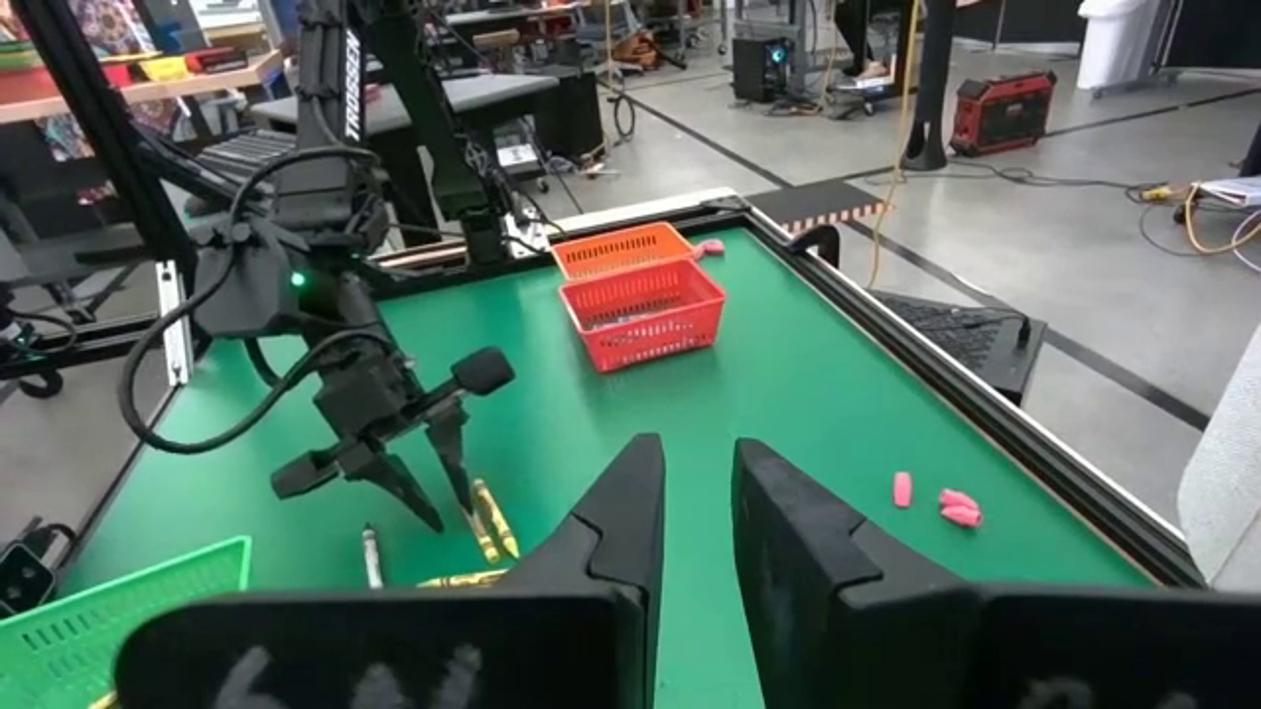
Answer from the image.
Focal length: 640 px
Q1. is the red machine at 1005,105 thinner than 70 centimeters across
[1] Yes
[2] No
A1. [1]

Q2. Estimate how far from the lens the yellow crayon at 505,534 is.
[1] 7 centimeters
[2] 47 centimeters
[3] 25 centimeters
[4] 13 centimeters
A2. [2]

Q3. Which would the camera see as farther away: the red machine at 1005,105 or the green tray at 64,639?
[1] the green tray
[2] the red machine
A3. [2]

